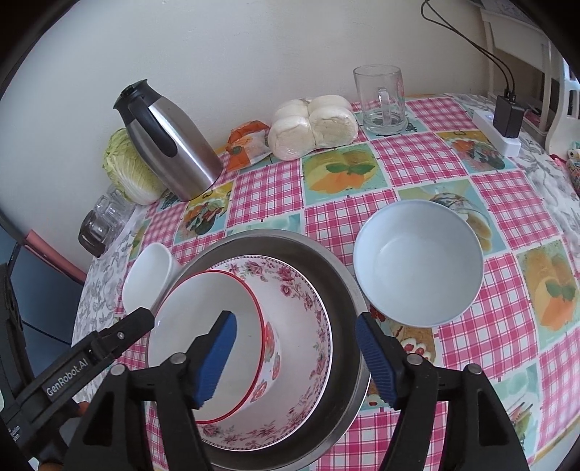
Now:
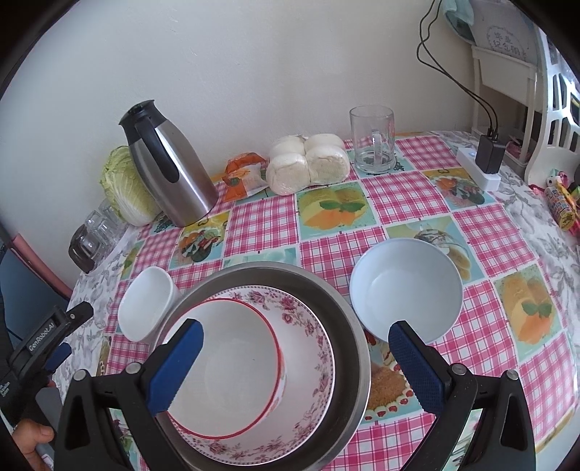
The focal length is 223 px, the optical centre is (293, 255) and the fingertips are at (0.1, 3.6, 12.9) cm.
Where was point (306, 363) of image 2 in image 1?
[304, 341]
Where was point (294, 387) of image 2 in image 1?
[291, 367]
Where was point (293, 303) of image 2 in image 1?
[291, 274]
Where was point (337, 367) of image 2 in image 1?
[336, 347]
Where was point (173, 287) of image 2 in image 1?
[173, 263]
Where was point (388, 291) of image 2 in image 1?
[399, 260]
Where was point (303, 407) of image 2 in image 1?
[299, 390]
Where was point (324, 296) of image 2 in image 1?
[326, 266]
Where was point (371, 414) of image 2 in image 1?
[376, 400]
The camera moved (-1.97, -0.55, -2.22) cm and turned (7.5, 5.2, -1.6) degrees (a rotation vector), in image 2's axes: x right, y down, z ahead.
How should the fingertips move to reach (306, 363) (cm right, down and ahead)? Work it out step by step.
Match in image 1: (304, 341)
Lens distortion: small
With the camera's turn undone = (304, 341) rotated by (-7.5, -5.2, 1.6) degrees = (281, 377)
Disparity in x = 281 - 306 = -25 px
Pixels from centre = 281 - 293 = -12 px
Depth = (focal length * move right - pixels from centre * move ahead) / disparity = (223 * (-1.97) - (-12) * (-2.22)) / (-25) = (-439.31 - 26.64) / (-25) = -465.95 / (-25) = 18.6 cm
Right of the camera ~ 1.1 cm
Down from the camera ~ 9.9 cm
From the fingertips = (right, down, depth) - fingertips = (1.1, 9.9, 18.6) - (0.1, 3.6, 12.9) = (1.0, 6.3, 5.7) cm
Between the fingers? no
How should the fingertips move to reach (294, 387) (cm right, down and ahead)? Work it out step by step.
Match in image 1: (291, 367)
Lens distortion: large, but it has little effect on this depth
With the camera's turn undone = (291, 367) rotated by (-7.5, -5.2, 1.6) degrees = (266, 407)
Disparity in x = 266 - 294 = -28 px
Pixels from centre = 266 - 293 = -27 px
Depth = (focal length * move right - pixels from centre * move ahead) / disparity = (223 * (-1.97) - (-27) * (-2.22)) / (-28) = (-439.31 - 59.94) / (-28) = -499.25 / (-28) = 17.8 cm
Right of the camera ~ 0.0 cm
Down from the camera ~ 12.0 cm
From the fingertips = (right, down, depth) - fingertips = (0.0, 12.0, 17.8) - (0.1, 3.6, 12.9) = (-0.1, 8.4, 4.9) cm
Between the fingers? no
